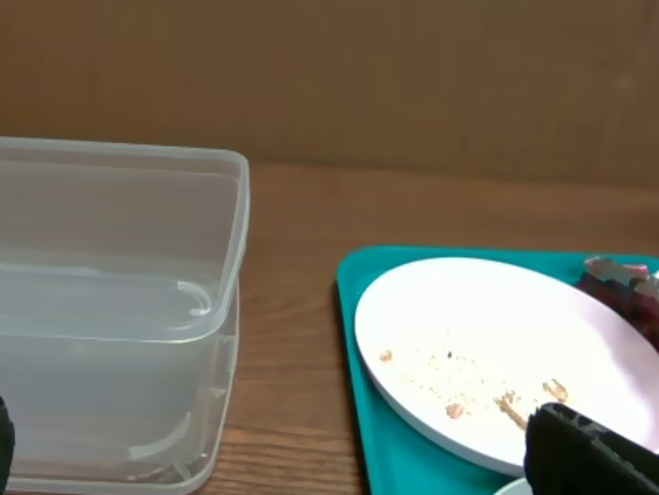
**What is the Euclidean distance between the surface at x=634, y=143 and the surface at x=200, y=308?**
roughly 52 centimetres

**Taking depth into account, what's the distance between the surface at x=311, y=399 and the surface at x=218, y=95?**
Approximately 37 centimetres.

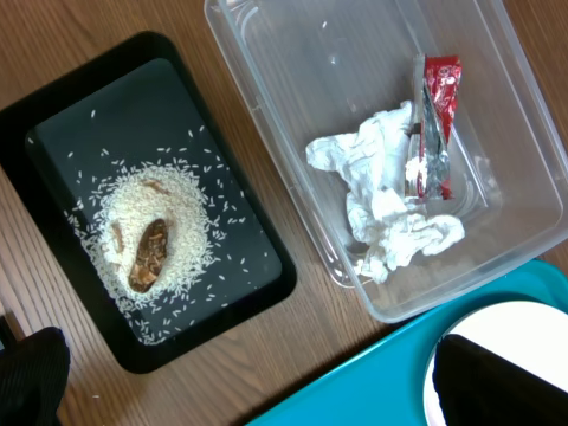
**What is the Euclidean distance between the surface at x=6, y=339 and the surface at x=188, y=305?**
roughly 18 centimetres

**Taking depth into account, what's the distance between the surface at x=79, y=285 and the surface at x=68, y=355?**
Approximately 30 centimetres.

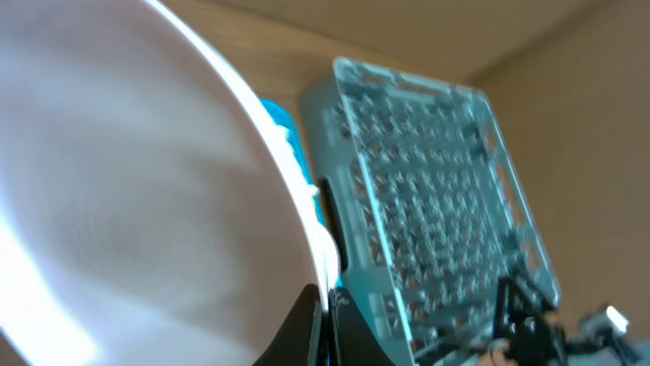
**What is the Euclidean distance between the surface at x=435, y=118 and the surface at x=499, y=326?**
roughly 46 centimetres

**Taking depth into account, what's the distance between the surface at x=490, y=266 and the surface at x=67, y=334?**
Approximately 73 centimetres.

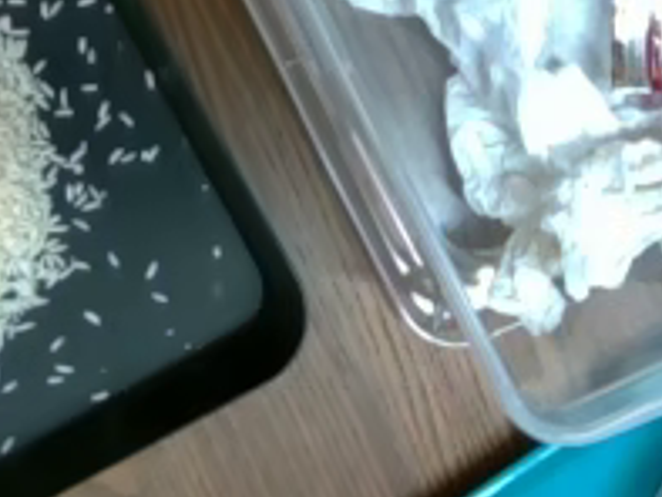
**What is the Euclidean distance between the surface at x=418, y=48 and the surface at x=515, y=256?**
roughly 8 centimetres

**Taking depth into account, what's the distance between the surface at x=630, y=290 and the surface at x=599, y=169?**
Approximately 8 centimetres.

